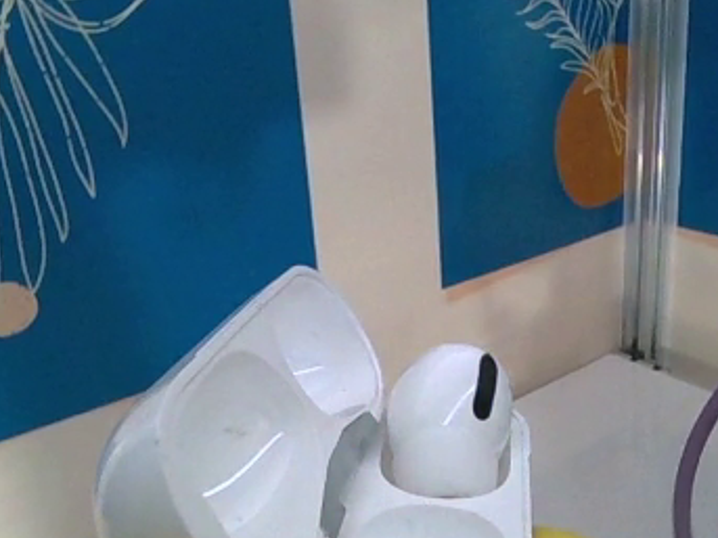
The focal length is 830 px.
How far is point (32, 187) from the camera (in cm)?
51.5
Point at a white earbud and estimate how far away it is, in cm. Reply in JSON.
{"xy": [451, 405], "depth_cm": 9.1}
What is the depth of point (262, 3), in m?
0.576
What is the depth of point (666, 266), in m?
0.892
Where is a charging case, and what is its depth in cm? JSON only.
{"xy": [252, 505], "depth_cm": 6.7}
